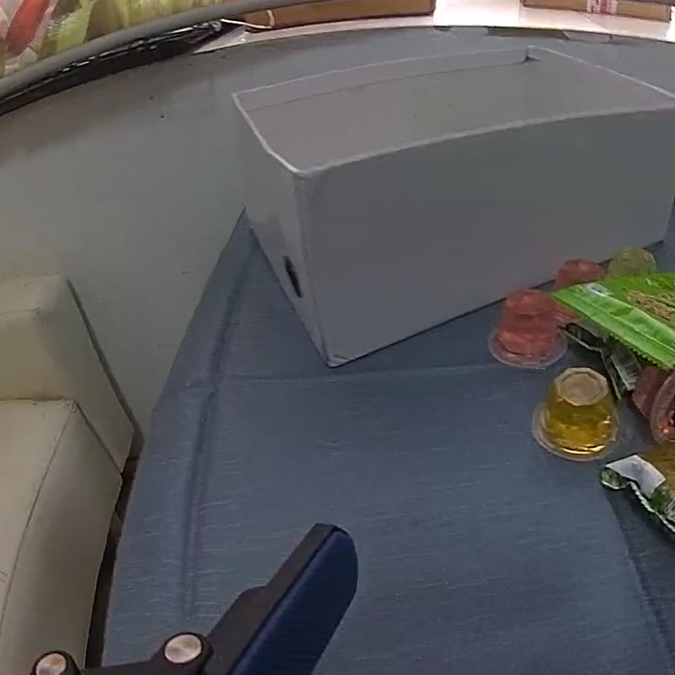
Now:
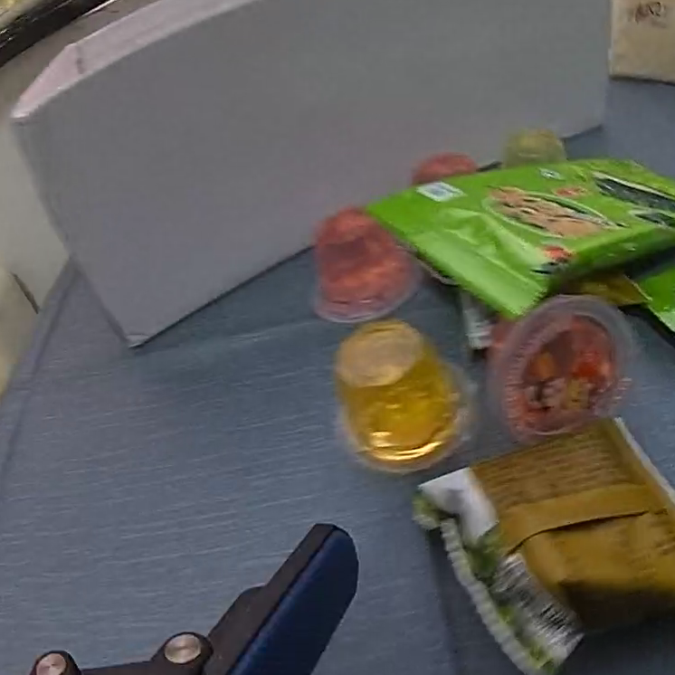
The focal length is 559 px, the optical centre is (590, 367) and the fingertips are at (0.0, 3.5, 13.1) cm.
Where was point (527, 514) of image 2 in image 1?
out of view
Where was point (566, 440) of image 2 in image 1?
out of view
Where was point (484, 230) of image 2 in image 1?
[637, 317]
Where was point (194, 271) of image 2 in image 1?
[392, 317]
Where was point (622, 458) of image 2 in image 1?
out of view
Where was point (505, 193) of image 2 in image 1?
[634, 294]
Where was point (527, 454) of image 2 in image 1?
[670, 448]
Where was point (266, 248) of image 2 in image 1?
[440, 310]
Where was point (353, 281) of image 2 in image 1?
[525, 341]
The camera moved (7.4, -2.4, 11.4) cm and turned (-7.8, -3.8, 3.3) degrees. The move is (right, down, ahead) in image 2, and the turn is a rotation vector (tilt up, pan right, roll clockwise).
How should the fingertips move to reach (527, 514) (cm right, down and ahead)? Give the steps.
In image 1: out of view, so can't triangulate
Estimated depth: about 13.1 cm
Right of the camera = (x - centre x) * depth / focal length = (527 - 590) * 13.1 / 559 = -1.5 cm
Down from the camera = (y - centre y) * depth / focal length = (514 - 367) * 13.1 / 559 = 3.4 cm
From the fingertips = (right, down, depth) - fingertips = (-1.5, 3.4, 13.1) - (0.0, 3.5, 13.1) = (-1.5, -0.1, 0.0) cm
Between the fingers? yes
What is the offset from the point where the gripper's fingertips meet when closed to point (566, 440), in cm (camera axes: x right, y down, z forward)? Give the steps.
In image 1: out of view, so can't triangulate
Estimated depth: about 15.7 cm
Right of the camera = (x - centre x) * depth / focal length = (566 - 590) * 15.7 / 559 = -0.7 cm
Down from the camera = (y - centre y) * depth / focal length = (440 - 367) * 15.7 / 559 = 2.1 cm
From the fingertips = (right, down, depth) - fingertips = (-0.7, 2.1, 15.7) - (0.0, 3.5, 13.1) = (-0.7, -1.4, 2.6) cm
Between the fingers? no
